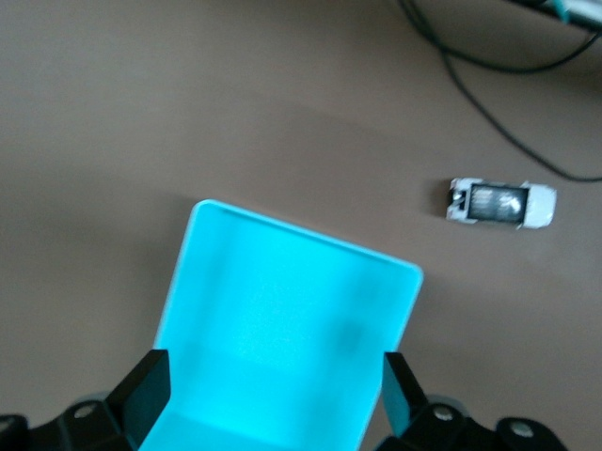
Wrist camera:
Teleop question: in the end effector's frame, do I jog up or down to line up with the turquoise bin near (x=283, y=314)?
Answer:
Down
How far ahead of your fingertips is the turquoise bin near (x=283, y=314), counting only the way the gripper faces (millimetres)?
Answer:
289 mm
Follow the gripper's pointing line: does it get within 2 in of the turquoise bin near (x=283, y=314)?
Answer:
No
